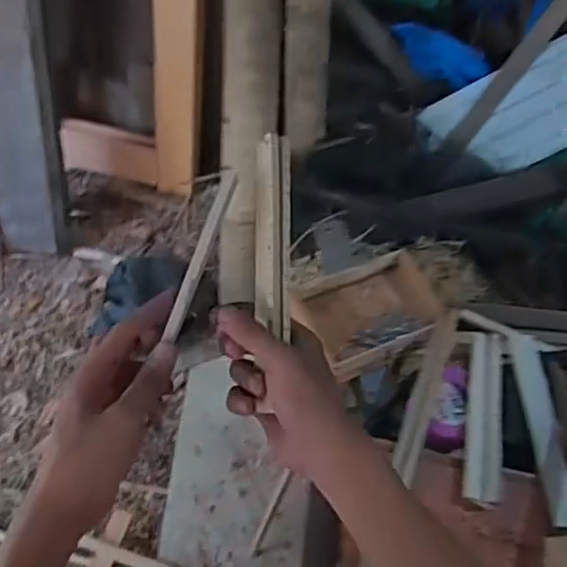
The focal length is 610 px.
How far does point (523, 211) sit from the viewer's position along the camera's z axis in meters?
1.142

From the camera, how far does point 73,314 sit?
3.753 ft

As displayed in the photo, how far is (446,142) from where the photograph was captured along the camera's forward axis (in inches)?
47.62

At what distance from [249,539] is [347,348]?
1.307 feet

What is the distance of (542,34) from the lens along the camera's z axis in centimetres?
111.8

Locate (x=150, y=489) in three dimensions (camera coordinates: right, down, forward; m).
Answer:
(-0.195, 0.307, 1.002)

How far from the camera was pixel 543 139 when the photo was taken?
3.786 ft

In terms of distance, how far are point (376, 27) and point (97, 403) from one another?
1.151 metres

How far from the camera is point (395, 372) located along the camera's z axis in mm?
703

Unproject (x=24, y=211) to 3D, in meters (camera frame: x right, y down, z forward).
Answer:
(-0.474, -0.144, 1.185)

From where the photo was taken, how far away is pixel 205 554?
3.015 feet

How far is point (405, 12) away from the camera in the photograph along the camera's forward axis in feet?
4.863

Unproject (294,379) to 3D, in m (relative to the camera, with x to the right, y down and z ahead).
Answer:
(0.010, 0.059, 0.402)

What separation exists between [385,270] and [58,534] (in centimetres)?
46.2

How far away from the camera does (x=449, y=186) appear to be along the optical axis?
1.223 metres

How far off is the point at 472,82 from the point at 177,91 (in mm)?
619
